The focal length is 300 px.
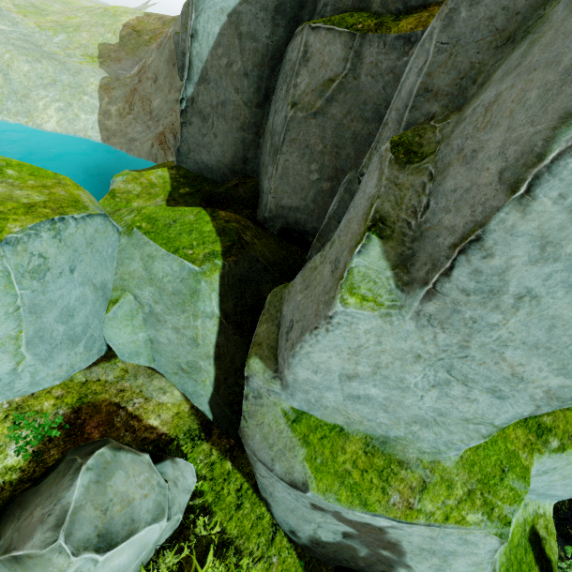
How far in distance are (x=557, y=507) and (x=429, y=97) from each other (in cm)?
756

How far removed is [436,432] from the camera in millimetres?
2850

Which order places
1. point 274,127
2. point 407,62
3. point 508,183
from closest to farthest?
1. point 508,183
2. point 407,62
3. point 274,127

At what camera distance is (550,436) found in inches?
126

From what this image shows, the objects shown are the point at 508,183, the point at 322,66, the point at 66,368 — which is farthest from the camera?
the point at 322,66

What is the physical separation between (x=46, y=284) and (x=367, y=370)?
3.54 meters

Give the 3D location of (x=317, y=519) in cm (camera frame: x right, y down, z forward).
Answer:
(36, 270, 345)

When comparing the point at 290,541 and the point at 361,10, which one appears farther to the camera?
the point at 361,10

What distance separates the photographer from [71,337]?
3802 mm

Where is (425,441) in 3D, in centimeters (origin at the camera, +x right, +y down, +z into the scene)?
(135, 151, 293)

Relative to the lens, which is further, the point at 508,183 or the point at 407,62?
the point at 407,62

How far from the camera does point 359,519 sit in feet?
9.94

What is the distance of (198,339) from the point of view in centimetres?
444

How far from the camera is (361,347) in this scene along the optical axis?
8.80 ft

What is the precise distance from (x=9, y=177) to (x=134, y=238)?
59.9 inches

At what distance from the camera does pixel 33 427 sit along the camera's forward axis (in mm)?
3240

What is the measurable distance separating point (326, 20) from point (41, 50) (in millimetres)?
35496

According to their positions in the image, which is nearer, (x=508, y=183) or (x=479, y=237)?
(x=508, y=183)

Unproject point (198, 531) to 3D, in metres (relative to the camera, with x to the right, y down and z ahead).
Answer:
(-0.94, 2.63, 3.17)

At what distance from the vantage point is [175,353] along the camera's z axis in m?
4.60

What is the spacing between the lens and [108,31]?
99.5 ft

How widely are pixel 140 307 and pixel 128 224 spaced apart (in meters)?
1.25

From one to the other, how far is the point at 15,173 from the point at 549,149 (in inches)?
209
